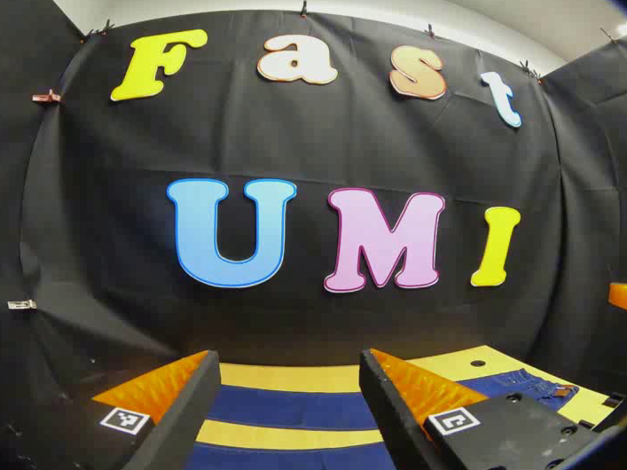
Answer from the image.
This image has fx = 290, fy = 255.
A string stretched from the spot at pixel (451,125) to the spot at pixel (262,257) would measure 727 mm.
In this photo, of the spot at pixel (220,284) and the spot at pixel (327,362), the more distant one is the spot at pixel (327,362).
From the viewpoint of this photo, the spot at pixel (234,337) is 789 mm away.
